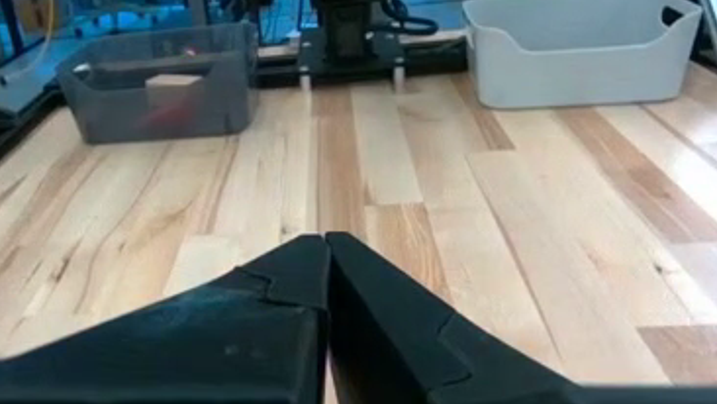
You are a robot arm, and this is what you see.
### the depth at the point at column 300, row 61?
It's 75.7 cm away.

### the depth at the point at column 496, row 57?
It's 61.4 cm away.

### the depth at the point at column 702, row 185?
It's 49.2 cm away.

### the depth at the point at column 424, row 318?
It's 7.6 cm away.

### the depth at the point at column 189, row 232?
It's 46.2 cm away.

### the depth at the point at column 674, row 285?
It's 39.1 cm away.

